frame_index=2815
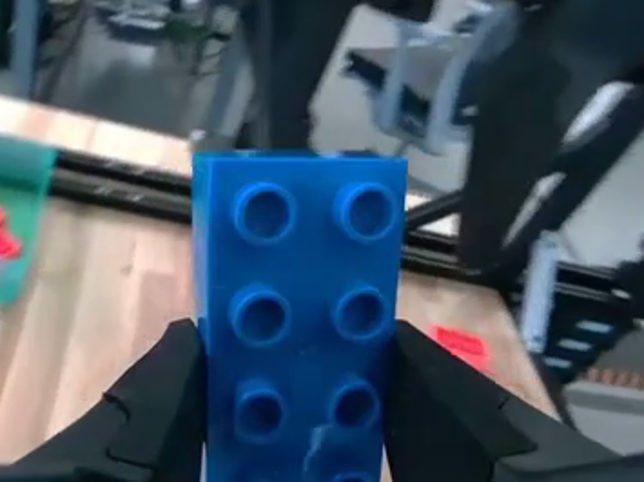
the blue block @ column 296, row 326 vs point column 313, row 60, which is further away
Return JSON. {"answer": "point column 313, row 60"}
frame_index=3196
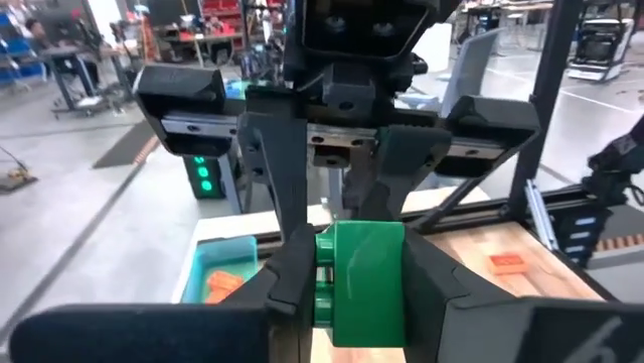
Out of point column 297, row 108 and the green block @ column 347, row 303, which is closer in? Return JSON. {"answer": "green block @ column 347, row 303"}
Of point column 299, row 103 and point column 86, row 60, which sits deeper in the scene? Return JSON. {"answer": "point column 86, row 60"}
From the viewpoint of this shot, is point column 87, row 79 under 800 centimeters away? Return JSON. {"answer": true}
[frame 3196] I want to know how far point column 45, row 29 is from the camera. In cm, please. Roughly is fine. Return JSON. {"answer_cm": 501}
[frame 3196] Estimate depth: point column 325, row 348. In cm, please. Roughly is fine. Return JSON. {"answer_cm": 52}
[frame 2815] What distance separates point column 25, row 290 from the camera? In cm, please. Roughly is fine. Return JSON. {"answer_cm": 54}
